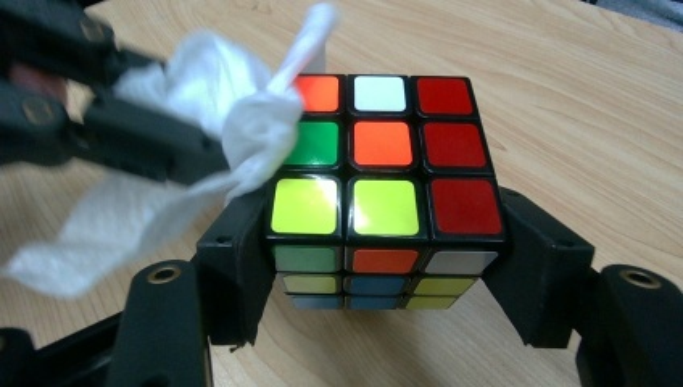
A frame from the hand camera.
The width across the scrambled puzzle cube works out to 4.8 centimetres.
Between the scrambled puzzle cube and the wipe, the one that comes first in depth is the scrambled puzzle cube.
